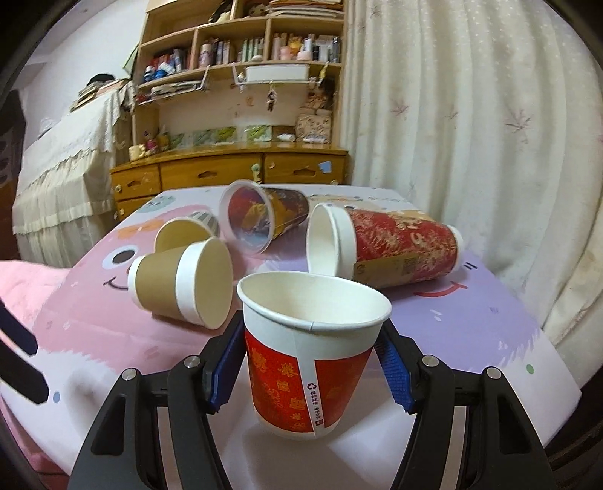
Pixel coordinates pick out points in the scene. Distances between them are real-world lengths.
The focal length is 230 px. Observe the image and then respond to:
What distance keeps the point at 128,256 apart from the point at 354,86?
3.275 feet

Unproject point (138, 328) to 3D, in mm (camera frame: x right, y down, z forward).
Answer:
(-163, 65, 167)

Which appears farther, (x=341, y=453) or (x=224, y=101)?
(x=224, y=101)

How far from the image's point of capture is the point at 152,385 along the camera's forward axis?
6.3cm

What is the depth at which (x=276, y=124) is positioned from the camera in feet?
4.14

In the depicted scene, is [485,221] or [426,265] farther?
[485,221]

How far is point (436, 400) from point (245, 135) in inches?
60.94

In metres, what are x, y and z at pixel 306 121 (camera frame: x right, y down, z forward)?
(-0.027, -0.787, 1.164)

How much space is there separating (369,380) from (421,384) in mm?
92

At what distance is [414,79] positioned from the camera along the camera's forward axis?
0.43m

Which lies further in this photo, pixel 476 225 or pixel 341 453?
pixel 476 225

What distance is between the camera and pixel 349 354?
0.08 meters

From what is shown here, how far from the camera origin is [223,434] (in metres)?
0.11

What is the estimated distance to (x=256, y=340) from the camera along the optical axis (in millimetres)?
85

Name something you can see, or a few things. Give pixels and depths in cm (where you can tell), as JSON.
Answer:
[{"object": "clear plastic cup", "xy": [264, 214]}, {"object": "tall red cup", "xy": [384, 245], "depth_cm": 18.7}, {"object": "brown-sleeved cup", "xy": [181, 286], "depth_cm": 14.7}, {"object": "checked cup", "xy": [188, 233], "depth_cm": 20.1}]

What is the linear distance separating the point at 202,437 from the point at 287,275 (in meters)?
0.09

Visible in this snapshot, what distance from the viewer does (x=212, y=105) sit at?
114.4cm

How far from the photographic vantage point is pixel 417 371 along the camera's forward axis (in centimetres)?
7.2
